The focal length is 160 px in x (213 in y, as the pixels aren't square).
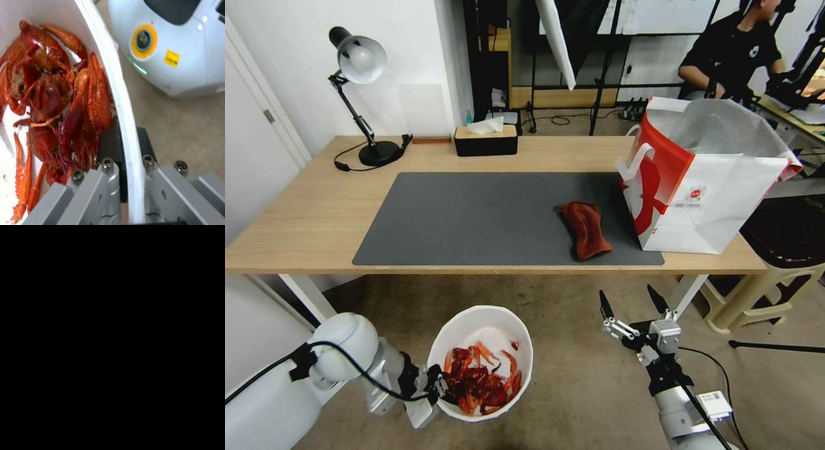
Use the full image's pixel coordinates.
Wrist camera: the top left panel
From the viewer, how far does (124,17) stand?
1.747 feet

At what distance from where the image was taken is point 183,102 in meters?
0.667

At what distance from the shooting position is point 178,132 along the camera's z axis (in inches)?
26.29

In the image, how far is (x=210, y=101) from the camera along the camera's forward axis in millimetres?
632

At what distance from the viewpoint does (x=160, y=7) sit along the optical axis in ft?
1.568

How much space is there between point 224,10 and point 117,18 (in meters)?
0.312

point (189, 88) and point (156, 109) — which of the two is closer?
point (189, 88)

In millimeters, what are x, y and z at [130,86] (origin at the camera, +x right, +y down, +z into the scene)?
(85, -94, 751)

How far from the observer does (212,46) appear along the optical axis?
0.438 meters

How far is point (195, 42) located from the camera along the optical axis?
1.475 feet

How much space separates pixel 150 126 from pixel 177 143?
0.409 ft

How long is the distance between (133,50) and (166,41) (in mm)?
105

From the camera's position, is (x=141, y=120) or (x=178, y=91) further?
(x=141, y=120)

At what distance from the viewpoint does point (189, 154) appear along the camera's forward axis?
0.648 metres

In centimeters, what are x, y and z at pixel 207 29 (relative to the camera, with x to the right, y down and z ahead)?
(26.3, -17.2, 43.5)

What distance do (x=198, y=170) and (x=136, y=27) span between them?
0.482m

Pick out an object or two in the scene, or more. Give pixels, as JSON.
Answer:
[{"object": "shrimp", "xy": [56, 102]}, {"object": "white wall", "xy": [114, 81]}]
